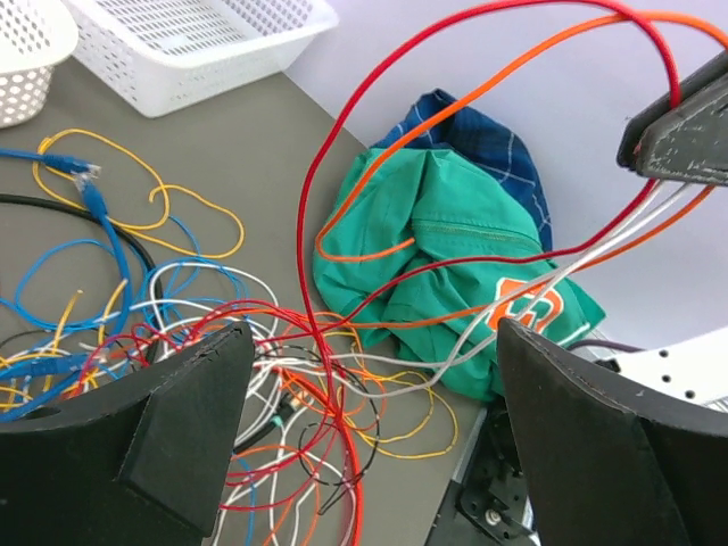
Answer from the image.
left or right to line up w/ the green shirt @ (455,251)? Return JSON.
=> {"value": "right"}
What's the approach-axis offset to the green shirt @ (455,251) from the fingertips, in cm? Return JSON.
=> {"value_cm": 22.0}
